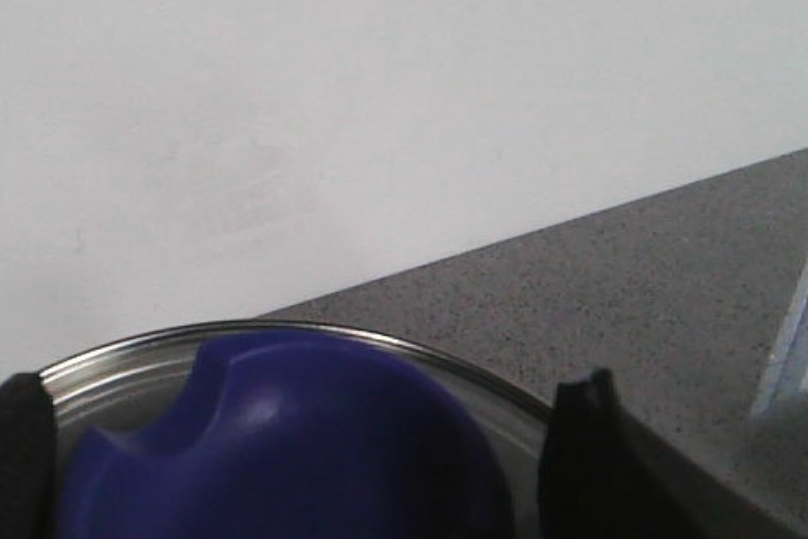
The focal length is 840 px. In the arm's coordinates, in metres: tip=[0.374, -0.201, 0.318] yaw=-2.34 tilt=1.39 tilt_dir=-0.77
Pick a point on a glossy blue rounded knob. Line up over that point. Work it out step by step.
Glossy blue rounded knob: pixel (316, 495)
Going straight down, the gripper lands at: (300, 481)
Error right in the image ≈ 0.001 m
Error up in the image ≈ -0.001 m
Image right, in the arm's axes = (cos(yaw), sin(yaw)) = (cos(-2.34), sin(-2.34)) = (-0.696, -0.718)
Image up, in the arm's axes = (-sin(yaw), cos(yaw)) = (0.718, -0.696)
Move = error right · image right + error up · image up = 0.001 · (-0.696, -0.718) + (-0.001) · (0.718, -0.696) = (-0.001, 0.000) m
Target = tip + move = (0.374, -0.201) + (-0.001, 0.000) = (0.373, -0.201) m
Length of the move = √((-0.001)² + 0.000²) = 0.001 m
Lined up to begin with (within 0.02 m)? 0.001 < 0.02, so yes
